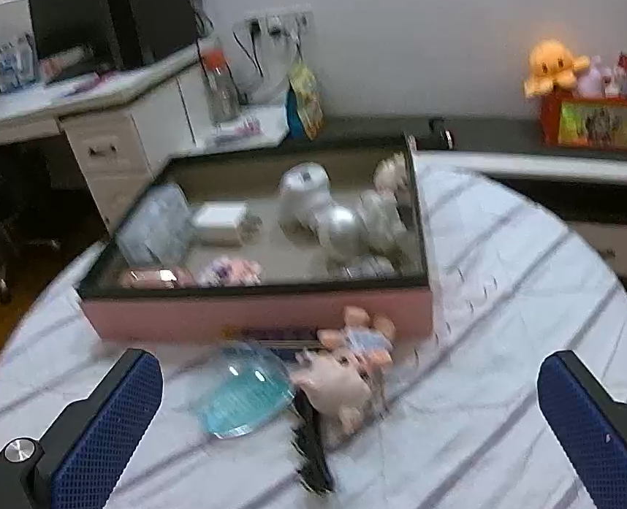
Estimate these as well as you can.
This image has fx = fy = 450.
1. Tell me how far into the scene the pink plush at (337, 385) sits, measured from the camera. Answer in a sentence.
The distance between the camera and the pink plush at (337, 385) comes out to 25.1 cm.
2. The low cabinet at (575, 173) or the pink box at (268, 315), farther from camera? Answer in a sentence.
Comparing how far the low cabinet at (575, 173) and the pink box at (268, 315) are from the camera, the farther is the low cabinet.
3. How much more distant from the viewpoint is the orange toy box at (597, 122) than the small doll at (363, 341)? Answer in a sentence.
From the viewpoint, the orange toy box at (597, 122) is farther than the small doll at (363, 341) by approximately 76.0 cm.
